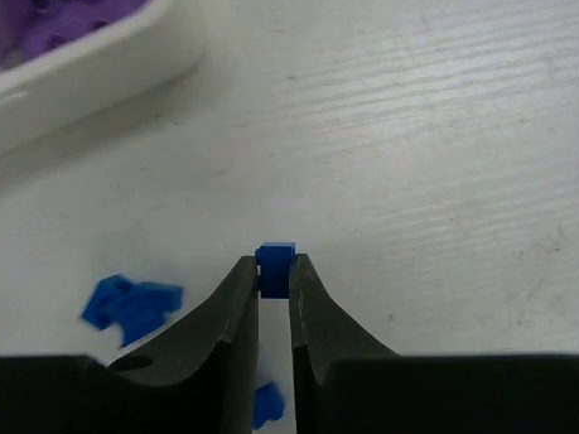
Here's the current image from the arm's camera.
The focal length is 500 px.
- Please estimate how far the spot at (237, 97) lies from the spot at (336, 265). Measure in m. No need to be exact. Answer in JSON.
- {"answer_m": 0.07}
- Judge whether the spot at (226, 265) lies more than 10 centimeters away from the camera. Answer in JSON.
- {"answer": true}
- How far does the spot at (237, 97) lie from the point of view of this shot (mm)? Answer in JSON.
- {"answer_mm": 180}
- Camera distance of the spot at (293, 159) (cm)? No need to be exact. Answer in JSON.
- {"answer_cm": 18}
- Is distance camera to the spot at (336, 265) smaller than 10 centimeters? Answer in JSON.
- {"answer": false}
